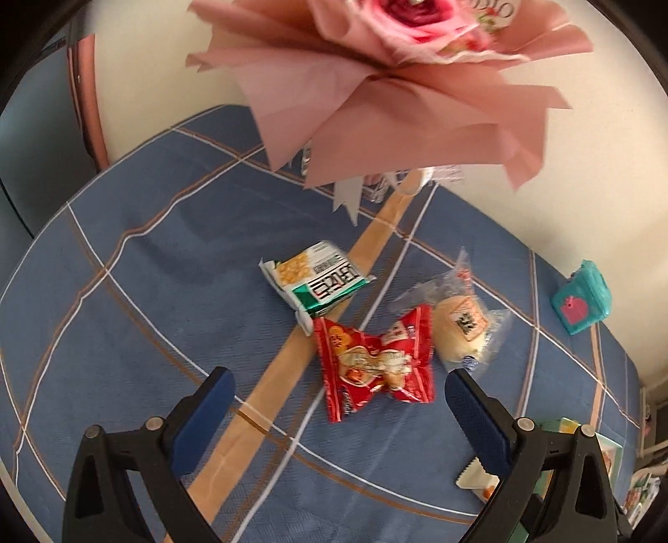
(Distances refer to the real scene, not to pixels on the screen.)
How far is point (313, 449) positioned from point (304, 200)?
0.787 feet

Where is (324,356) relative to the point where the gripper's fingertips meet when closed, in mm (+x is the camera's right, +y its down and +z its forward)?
(-9, 8, 41)

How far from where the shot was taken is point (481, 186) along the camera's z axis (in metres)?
0.324

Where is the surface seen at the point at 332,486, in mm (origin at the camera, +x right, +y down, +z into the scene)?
(-4, 135, 143)

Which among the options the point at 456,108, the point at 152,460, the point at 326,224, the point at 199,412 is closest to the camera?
the point at 152,460

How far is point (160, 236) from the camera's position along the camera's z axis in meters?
0.208

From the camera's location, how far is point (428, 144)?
13.5 centimetres

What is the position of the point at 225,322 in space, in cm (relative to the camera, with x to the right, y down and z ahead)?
(-8.7, 2.2, 18.4)

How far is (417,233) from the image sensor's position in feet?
0.918

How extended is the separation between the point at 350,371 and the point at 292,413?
0.172 feet

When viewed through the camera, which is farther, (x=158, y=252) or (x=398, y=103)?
(x=158, y=252)

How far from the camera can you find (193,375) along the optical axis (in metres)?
0.159

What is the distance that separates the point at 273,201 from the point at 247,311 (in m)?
0.130

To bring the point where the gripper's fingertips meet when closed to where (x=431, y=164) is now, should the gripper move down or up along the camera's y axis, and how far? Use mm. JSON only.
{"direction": "up", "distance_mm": 113}

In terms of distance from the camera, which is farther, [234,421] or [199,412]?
[234,421]

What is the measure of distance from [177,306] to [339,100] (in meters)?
0.201

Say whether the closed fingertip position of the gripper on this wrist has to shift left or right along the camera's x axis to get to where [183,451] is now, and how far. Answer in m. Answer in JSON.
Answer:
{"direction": "left", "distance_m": 0.047}

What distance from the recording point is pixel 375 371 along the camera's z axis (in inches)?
5.99

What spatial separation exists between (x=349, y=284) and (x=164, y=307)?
0.509 ft

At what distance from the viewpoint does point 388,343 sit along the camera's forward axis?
6.33 inches

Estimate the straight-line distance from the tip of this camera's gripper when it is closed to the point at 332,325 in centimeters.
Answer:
4.8

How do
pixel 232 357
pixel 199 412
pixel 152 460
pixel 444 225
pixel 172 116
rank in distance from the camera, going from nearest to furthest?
pixel 152 460 → pixel 199 412 → pixel 232 357 → pixel 444 225 → pixel 172 116

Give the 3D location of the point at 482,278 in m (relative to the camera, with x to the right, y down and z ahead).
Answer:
(0.169, -0.018, 0.268)

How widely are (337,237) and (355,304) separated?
0.074m

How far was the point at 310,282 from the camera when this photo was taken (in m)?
0.189

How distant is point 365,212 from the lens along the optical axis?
27.7 cm

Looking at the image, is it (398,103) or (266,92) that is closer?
(266,92)
